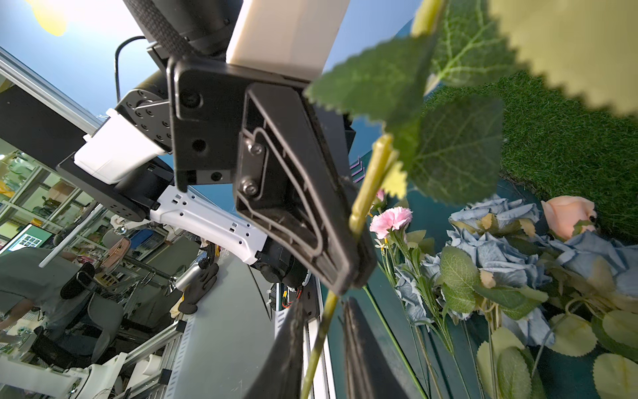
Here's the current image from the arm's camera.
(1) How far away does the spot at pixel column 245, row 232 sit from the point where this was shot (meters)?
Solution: 0.426 m.
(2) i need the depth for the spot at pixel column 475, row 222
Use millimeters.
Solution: 298 mm.
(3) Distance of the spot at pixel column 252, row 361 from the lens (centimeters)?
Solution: 47.9 cm.
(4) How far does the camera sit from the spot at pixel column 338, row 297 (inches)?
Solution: 3.1 in.
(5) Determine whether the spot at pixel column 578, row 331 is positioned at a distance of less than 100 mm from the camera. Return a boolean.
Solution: False
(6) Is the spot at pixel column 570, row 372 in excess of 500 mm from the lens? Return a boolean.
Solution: False
